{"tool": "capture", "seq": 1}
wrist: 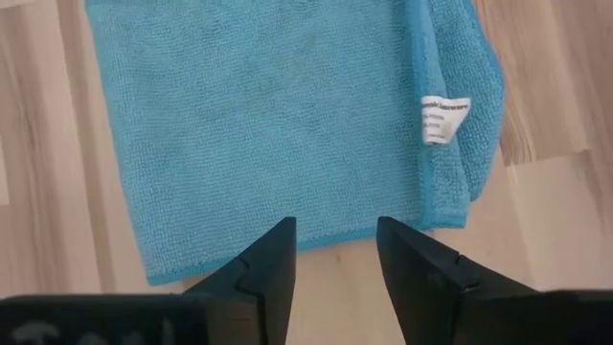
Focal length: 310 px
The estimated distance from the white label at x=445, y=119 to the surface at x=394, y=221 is 7.9 centimetres.
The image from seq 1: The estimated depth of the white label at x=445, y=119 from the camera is 15.2 centimetres.
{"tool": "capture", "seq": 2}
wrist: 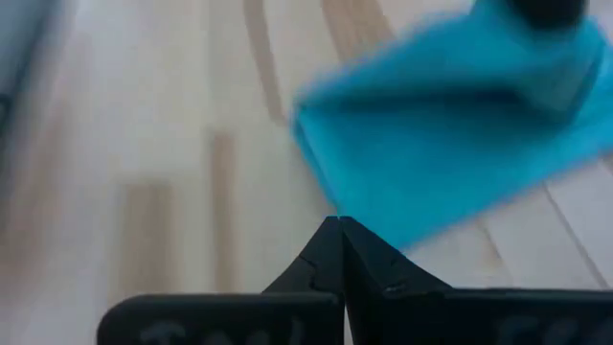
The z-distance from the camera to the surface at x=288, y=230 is 14.5 centimetres.
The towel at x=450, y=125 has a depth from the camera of 16.7 centimetres.
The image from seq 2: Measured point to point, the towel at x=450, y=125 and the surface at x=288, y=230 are 10.3 centimetres apart.
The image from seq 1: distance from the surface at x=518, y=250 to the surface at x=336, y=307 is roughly 9.7 centimetres
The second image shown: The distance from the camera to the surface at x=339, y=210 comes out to 14.3 centimetres.
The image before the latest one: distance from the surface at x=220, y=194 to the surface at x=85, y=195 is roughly 7.5 centimetres
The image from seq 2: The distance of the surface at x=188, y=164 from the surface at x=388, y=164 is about 10.1 centimetres.
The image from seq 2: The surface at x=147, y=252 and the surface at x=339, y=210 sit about 8.7 centimetres from each other.
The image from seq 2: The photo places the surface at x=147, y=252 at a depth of 13.6 centimetres.
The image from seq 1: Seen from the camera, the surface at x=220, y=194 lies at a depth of 16.4 centimetres.
